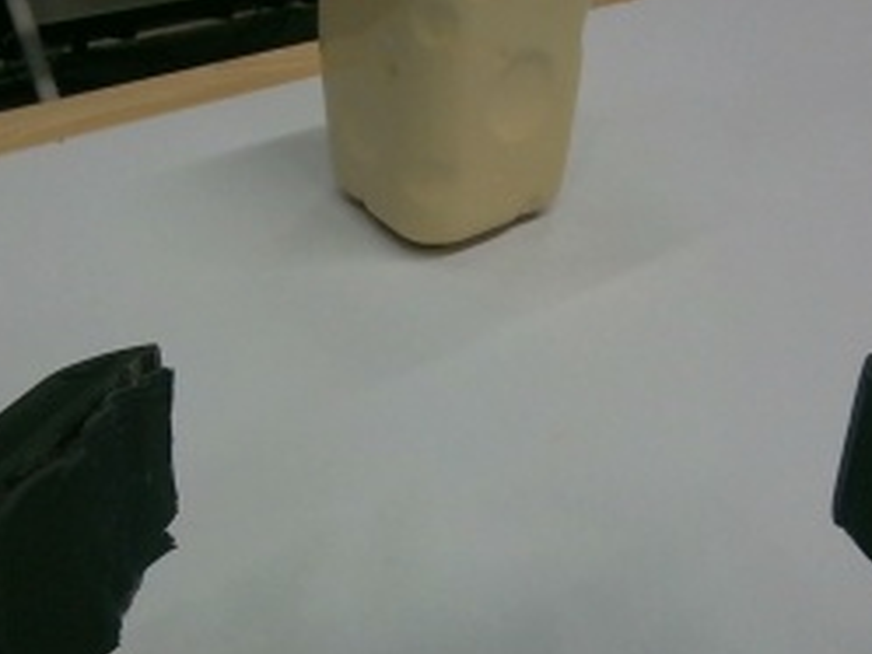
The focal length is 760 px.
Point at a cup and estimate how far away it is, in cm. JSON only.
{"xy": [453, 15], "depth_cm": 24.3}
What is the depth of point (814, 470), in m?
0.235
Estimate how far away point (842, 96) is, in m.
0.437
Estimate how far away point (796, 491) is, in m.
0.229
